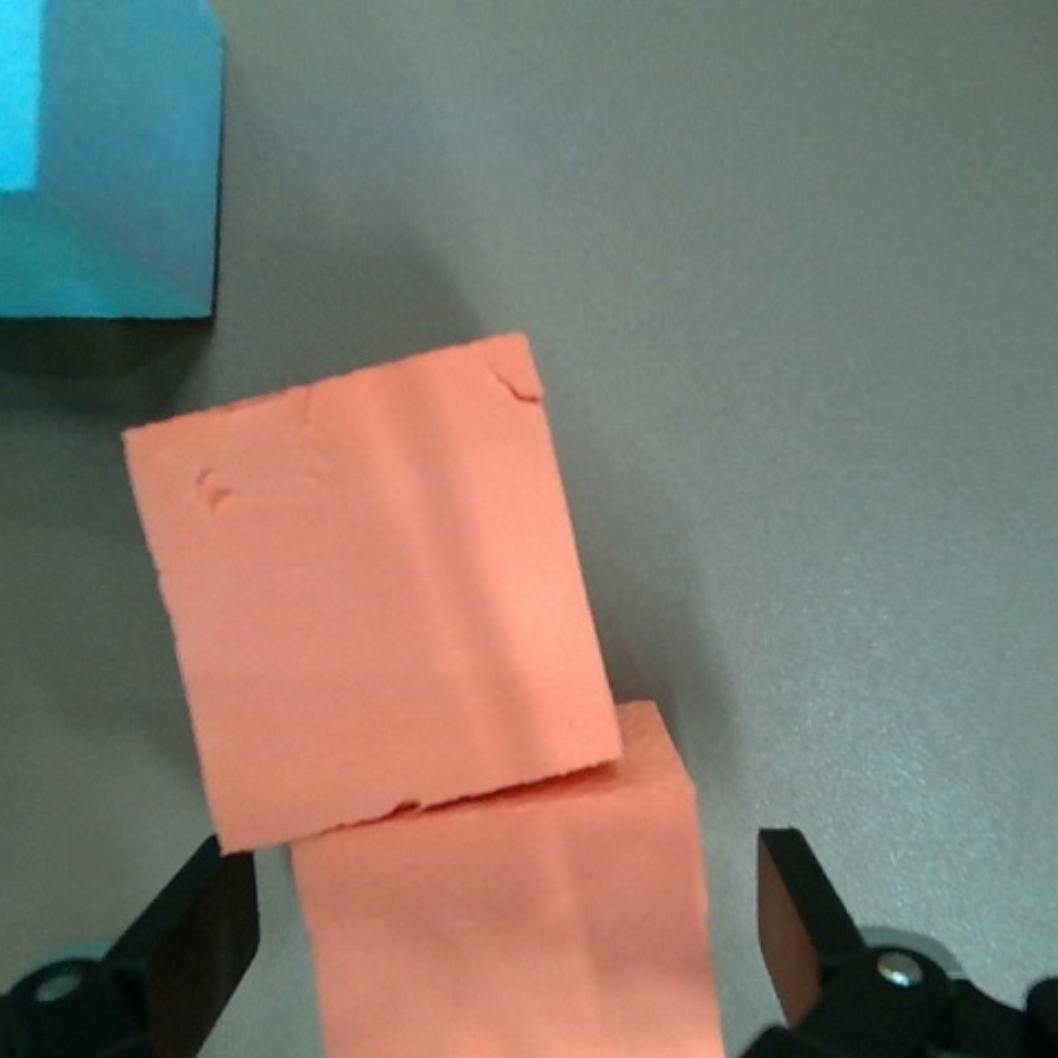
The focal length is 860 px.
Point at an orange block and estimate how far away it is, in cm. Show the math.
Location: (362, 541)
Edges: (324, 383), (426, 805)
Size in pixels = √((426 - 324)² + (805 - 383)²) = 434 px
Real size ≈ 6.0 cm
Depth = focal length · real size / size in pixels = 860 · 6.0 / 434 = 11.9 cm
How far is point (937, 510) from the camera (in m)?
0.18
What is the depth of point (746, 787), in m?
0.18
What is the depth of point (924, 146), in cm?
17.6
